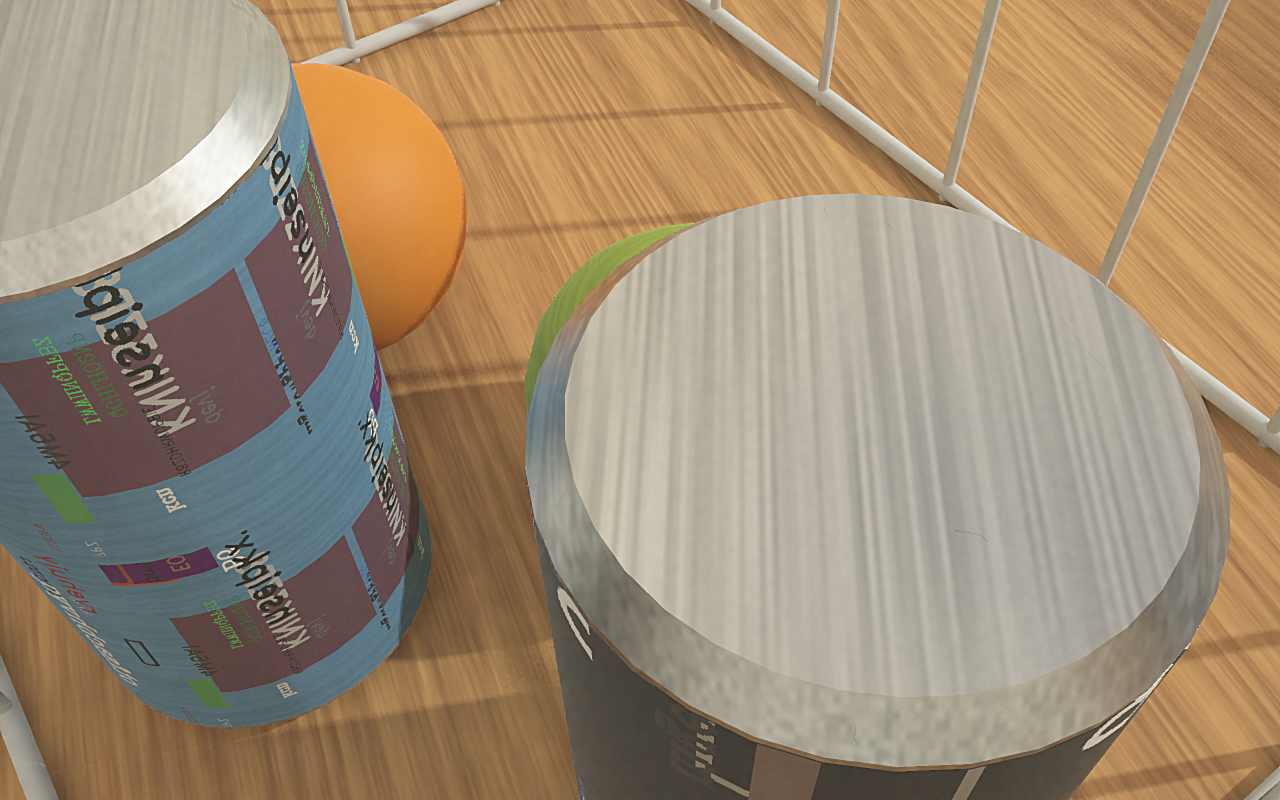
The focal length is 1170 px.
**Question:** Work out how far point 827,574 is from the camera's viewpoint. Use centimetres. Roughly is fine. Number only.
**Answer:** 10

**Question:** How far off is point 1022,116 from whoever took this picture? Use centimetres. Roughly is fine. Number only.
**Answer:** 32

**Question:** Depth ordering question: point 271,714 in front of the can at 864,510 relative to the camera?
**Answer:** no

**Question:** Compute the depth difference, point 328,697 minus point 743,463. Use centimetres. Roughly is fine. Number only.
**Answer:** 11

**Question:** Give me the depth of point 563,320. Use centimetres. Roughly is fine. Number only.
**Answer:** 21

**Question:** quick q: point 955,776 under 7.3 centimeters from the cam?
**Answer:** no

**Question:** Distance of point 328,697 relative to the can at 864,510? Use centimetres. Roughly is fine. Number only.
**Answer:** 14

